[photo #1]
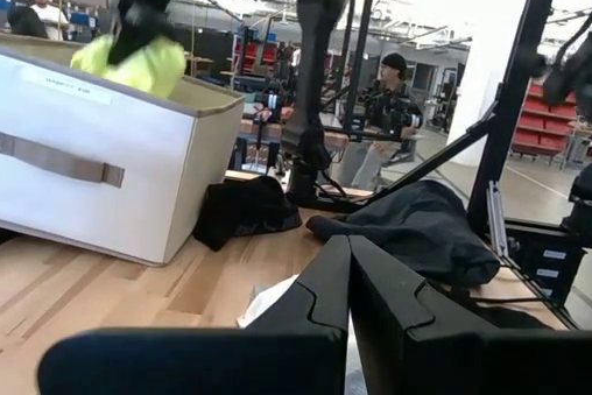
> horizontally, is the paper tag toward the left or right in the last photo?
Left
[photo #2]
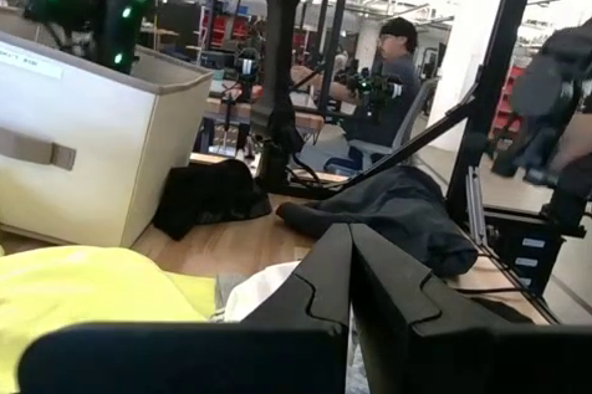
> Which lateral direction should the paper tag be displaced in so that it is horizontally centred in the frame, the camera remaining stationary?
Right
